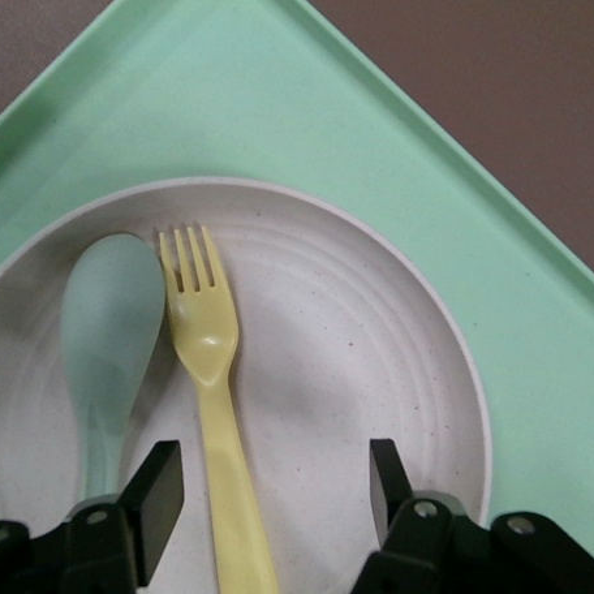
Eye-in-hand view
Horizontally speaking, is the grey-green spoon at (108, 334) between the pale yellow fork at (211, 399) and the left edge of the image?
A. no B. yes

B

The grey-green spoon at (108, 334) would linger in the frame longest under a pan in which direction, left or right?
A. left B. right

A

